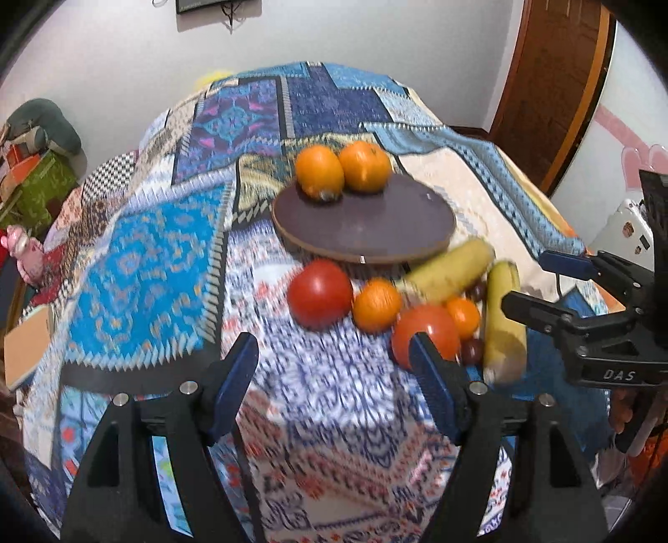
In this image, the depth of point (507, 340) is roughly 0.148 m.
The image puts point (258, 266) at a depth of 0.225 m.
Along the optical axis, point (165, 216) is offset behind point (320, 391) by 0.133 m.
